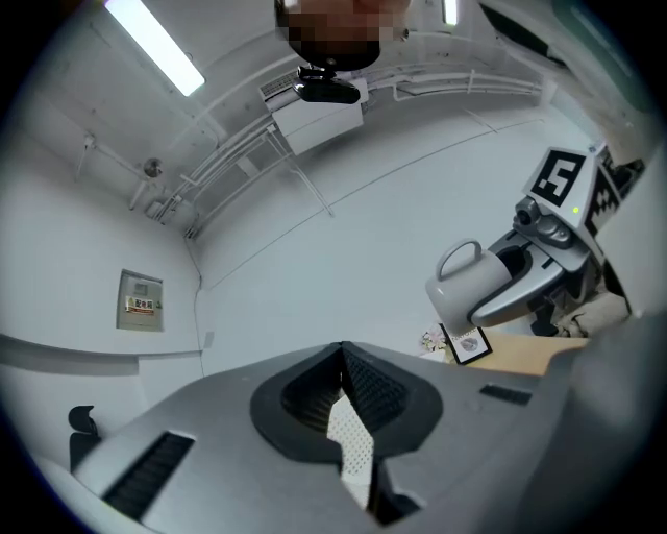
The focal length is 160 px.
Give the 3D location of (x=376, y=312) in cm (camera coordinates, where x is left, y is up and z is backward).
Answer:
(-28.2, -31.0, -103.9)

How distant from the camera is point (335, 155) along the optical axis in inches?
59.41

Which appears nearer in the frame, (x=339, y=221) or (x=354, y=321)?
(x=354, y=321)

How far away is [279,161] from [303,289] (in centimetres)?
149.0

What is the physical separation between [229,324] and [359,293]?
1.260 metres

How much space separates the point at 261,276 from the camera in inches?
52.87

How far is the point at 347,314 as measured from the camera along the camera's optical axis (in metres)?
1.084

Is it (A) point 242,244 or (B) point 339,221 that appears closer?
(B) point 339,221

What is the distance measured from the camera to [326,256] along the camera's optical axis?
123.4cm

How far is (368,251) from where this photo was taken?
1.162 metres

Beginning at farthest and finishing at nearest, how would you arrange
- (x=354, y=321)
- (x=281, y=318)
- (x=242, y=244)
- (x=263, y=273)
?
1. (x=242, y=244)
2. (x=263, y=273)
3. (x=281, y=318)
4. (x=354, y=321)

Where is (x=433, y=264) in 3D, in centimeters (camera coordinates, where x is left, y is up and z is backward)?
(-69.4, 2.1, -102.0)

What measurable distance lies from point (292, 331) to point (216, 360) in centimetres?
100.2

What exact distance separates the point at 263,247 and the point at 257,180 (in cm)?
96.7

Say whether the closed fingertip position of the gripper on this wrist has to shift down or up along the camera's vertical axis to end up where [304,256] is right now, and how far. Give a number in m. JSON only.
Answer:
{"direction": "up", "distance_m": 0.147}

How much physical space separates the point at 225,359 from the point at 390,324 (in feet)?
5.073

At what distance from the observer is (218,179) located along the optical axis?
146.2cm

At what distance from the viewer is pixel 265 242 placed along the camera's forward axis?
1.429m

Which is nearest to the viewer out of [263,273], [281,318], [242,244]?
[281,318]

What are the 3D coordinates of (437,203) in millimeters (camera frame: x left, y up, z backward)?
(-835, 523, -1115)

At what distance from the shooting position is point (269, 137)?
1.347m

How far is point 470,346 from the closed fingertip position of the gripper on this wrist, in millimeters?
678

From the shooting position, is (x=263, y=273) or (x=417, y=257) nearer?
(x=417, y=257)

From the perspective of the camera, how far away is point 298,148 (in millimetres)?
1375

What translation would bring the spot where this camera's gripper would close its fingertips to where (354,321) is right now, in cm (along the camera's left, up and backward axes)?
(-12.6, -32.7, -94.9)

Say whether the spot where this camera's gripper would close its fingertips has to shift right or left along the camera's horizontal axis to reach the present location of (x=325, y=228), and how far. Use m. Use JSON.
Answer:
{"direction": "left", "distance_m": 0.092}

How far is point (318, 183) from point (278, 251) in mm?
785
